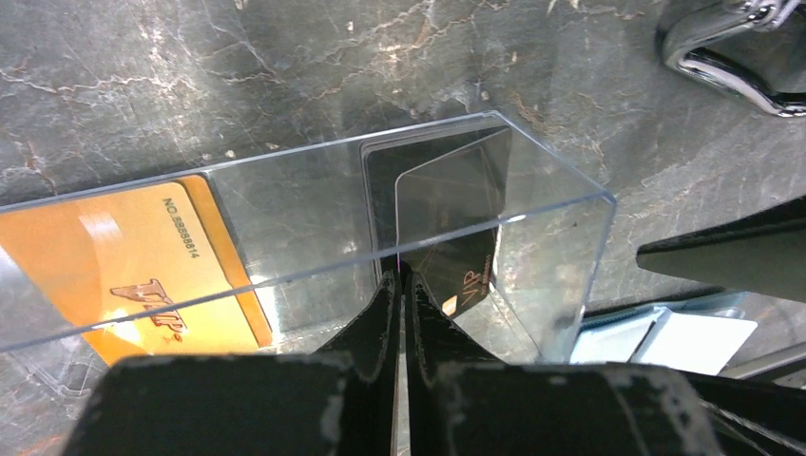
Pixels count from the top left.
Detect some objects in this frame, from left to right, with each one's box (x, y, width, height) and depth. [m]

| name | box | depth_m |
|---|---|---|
| clear plastic box | [0, 112, 615, 342] | 0.159 |
| orange card | [0, 176, 271, 188] | 0.134 |
| shiny metal handle | [662, 0, 144, 118] | 0.146 |

